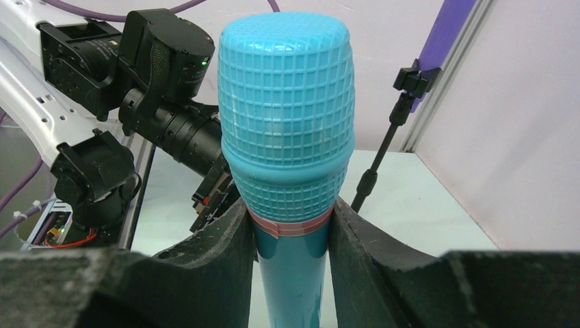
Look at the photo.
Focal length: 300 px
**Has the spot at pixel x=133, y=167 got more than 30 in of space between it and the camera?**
no

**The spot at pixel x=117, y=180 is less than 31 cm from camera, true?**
no

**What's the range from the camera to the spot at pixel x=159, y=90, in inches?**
Roughly 9.9 in from the viewpoint.

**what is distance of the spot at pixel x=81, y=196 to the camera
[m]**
Roughly 0.368 m.

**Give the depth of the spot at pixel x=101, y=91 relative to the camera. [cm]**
The spot at pixel x=101, y=91 sits about 26.4 cm away.

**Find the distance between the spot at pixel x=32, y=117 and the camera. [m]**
0.351 m or so.

